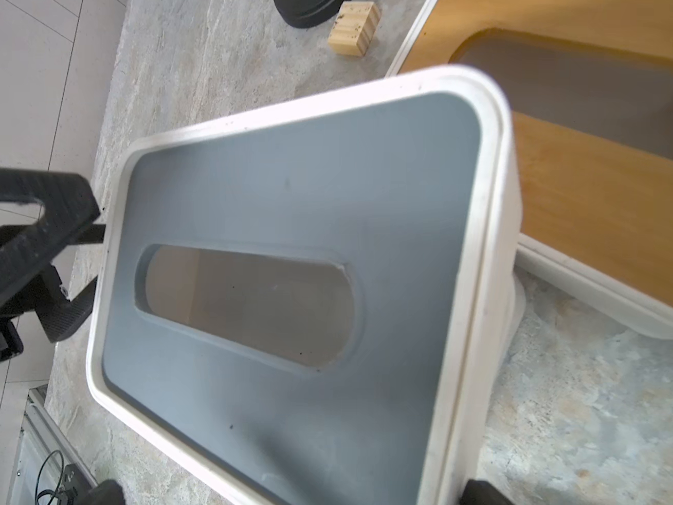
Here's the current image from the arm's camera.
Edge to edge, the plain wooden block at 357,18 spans 3.3 cm.
